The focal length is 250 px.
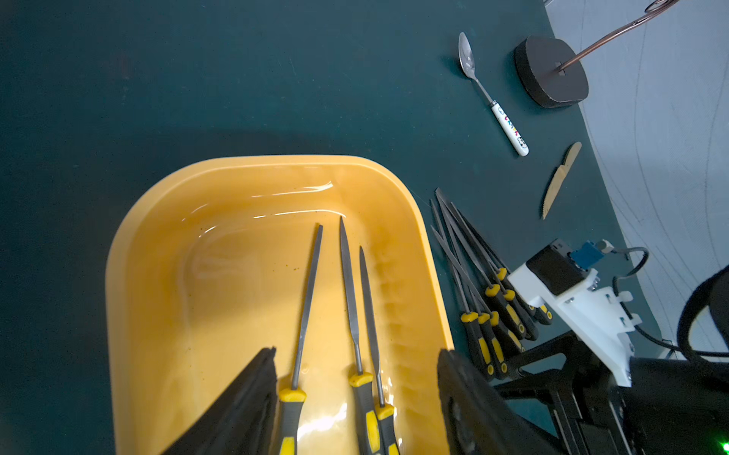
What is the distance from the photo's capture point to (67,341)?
13.2 centimetres

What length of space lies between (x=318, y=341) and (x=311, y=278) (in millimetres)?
42

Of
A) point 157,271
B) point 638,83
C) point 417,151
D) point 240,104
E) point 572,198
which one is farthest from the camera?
point 638,83

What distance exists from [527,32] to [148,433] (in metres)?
0.674

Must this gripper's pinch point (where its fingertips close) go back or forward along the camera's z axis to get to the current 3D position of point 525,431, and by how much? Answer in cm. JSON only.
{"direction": "back", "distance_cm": 3.6}

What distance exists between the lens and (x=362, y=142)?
24.8 centimetres

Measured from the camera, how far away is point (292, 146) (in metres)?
0.214

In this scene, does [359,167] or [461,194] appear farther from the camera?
[461,194]

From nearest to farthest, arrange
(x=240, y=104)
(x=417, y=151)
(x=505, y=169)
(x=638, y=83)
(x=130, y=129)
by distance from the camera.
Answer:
(x=130, y=129) < (x=240, y=104) < (x=417, y=151) < (x=505, y=169) < (x=638, y=83)

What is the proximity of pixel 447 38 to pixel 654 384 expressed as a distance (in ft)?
1.281

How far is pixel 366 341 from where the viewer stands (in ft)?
0.656

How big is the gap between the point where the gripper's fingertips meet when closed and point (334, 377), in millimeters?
107

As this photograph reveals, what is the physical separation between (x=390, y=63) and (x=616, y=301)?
0.979 feet

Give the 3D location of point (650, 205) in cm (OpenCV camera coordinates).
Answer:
(52.1, -2.7, 45.8)

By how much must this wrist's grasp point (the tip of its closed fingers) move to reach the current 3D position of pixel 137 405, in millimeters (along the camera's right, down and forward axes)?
(-92, 21, 10)

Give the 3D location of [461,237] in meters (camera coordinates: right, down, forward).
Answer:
(0.108, 0.016, 0.275)

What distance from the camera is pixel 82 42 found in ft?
0.536

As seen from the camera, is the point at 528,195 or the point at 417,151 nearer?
the point at 417,151

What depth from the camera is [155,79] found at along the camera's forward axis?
178mm

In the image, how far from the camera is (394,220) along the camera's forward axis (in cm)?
18.6

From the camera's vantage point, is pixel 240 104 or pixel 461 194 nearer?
pixel 240 104

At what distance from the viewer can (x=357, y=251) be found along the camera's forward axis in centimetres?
21.5

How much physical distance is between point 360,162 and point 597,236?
1.567 ft

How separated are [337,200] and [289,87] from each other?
0.348 ft

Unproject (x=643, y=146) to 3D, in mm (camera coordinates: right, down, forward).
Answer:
(506, -126, 456)

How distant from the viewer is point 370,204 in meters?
0.197

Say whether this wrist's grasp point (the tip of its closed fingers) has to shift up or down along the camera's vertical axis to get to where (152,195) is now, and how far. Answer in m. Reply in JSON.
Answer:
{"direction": "up", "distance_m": 0.061}
